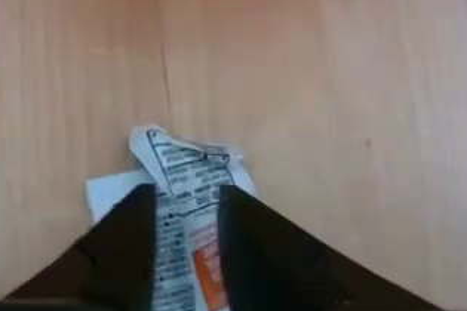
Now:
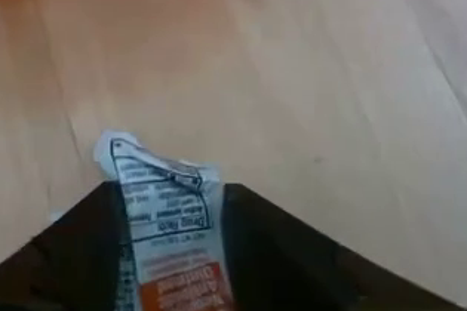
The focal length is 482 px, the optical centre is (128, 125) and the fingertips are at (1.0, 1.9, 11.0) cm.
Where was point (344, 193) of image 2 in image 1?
[379, 176]
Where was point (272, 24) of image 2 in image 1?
[354, 21]
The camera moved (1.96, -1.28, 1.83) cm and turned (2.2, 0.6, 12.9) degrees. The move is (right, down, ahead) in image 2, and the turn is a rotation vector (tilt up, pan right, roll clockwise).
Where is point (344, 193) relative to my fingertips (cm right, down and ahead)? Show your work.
Match in image 1: (379, 176)
Lens distortion: small
Without the rotation = (379, 176) rotated by (-2.2, -0.6, -12.9) degrees = (380, 138)
Shift in y = 138 - 193 = -55 px
Pixels from centre = 138 - 125 = 13 px
Depth = (focal length * move down - pixels from centre * move ahead) / shift = (482 * (-1.28) - 13 * 1.83) / (-55) = (-616.96 - 23.79) / (-55) = -640.75 / (-55) = 11.7 cm
Right of the camera = (x - centre x) * depth / focal length = (344 - 128) * 11.7 / 482 = 5.2 cm
Down from the camera = (y - centre y) * depth / focal length = (193 - 125) * 11.7 / 482 = 1.7 cm
From the fingertips = (right, down, depth) - fingertips = (5.2, 1.7, 11.7) - (1.0, 1.9, 11.0) = (4.2, -0.2, 0.7) cm
Between the fingers? maybe
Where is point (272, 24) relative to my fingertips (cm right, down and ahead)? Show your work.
Match in image 1: (354, 21)
Lens distortion: small
Without the rotation = (354, 21) rotated by (-2.2, -0.6, -12.9) degrees = (319, -6)
Shift in x = 319 - 272 = 47 px
Pixels from centre = 319 - 128 = 191 px
Depth = (focal length * move right - pixels from centre * move ahead) / shift = (482 * 1.96 - 191 * 1.83) / 47 = (944.72 - 349.53) / 47 = 595.19 / 47 = 12.7 cm
Right of the camera = (x - centre x) * depth / focal length = (272 - 128) * 12.7 / 482 = 3.8 cm
Down from the camera = (y - centre y) * depth / focal length = (24 - 125) * 12.7 / 482 = -2.7 cm
From the fingertips = (right, down, depth) - fingertips = (3.8, -2.7, 12.7) - (1.0, 1.9, 11.0) = (2.8, -4.6, 1.7) cm
Between the fingers? no
